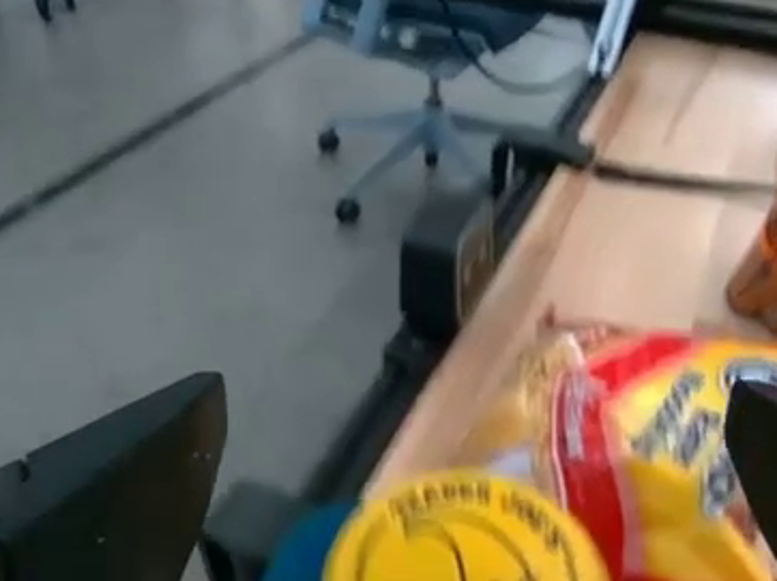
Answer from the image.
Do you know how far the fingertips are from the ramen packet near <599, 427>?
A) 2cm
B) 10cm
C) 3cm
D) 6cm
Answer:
B
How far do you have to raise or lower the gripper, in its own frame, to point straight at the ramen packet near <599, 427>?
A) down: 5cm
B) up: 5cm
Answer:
A
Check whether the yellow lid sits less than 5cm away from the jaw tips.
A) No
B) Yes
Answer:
B
